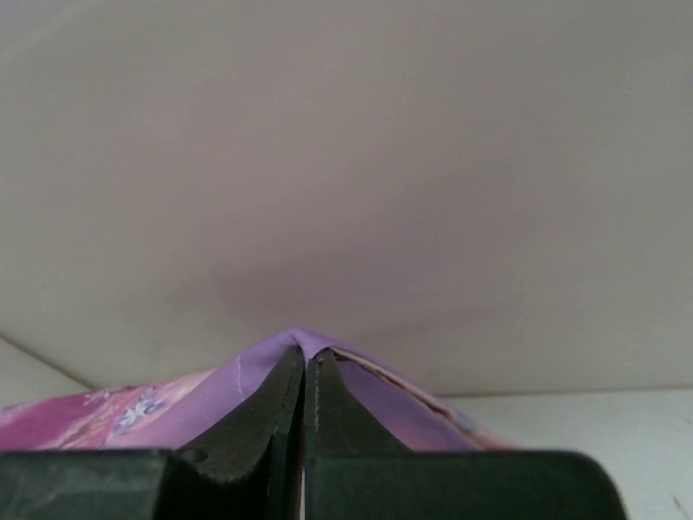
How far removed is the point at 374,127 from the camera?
37.2 cm

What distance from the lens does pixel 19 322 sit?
2.495 feet

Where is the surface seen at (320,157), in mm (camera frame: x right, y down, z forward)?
(-20, -78, 403)

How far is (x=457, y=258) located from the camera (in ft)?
1.504

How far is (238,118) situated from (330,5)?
0.371ft

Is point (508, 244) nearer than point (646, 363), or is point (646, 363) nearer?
point (508, 244)

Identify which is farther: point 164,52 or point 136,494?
point 164,52

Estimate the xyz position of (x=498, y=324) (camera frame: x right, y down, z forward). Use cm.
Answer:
(15.0, 6.4, 52.0)

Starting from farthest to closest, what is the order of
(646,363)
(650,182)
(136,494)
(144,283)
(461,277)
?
(144,283) → (646,363) → (461,277) → (650,182) → (136,494)

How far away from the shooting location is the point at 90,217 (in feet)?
1.721

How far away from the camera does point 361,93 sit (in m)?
0.353

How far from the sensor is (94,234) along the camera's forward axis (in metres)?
0.546

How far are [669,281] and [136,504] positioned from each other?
48.2 centimetres

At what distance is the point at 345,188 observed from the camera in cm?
42.1

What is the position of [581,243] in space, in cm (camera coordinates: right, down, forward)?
(18.4, -1.3, 41.5)

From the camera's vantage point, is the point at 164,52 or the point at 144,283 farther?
the point at 144,283

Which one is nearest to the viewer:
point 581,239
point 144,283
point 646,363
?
point 581,239

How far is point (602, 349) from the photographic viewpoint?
51.6cm

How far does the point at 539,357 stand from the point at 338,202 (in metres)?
0.281

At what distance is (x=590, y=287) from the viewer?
0.452 metres

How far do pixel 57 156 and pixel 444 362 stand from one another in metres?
0.450

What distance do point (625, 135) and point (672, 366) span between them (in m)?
0.290

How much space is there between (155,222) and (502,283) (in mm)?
335
